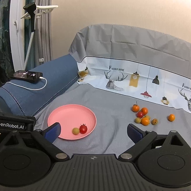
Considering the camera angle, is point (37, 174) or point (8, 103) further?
point (8, 103)

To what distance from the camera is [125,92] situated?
0.69 m

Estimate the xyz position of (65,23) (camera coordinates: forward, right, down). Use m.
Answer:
(0.922, -0.307, -0.741)

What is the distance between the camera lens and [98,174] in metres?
0.04

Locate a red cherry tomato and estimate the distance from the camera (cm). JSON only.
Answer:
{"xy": [83, 129], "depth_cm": 39.7}

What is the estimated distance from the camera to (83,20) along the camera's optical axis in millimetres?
850

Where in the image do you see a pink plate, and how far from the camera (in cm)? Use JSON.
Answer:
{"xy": [69, 114], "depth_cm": 47.8}

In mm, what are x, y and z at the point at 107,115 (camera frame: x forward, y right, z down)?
(505, 56, 94)

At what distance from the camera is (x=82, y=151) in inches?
13.33

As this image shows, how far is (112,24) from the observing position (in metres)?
0.70

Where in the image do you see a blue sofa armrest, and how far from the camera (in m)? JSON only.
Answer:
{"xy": [39, 91], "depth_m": 0.435}

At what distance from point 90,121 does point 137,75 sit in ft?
1.67

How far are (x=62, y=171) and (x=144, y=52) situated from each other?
80.6 cm

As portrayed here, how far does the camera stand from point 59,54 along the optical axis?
3.690ft

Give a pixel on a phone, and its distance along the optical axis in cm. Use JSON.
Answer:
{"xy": [27, 75], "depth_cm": 42.7}

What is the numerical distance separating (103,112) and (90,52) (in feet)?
1.60

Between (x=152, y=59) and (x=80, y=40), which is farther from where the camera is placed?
(x=80, y=40)

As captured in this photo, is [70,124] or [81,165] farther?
[70,124]

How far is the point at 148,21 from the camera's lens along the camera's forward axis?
655 millimetres

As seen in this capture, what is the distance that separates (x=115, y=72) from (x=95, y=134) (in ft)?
1.68

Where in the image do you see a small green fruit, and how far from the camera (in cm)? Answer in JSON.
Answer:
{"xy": [75, 130], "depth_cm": 39.1}

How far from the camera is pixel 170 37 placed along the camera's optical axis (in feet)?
1.95
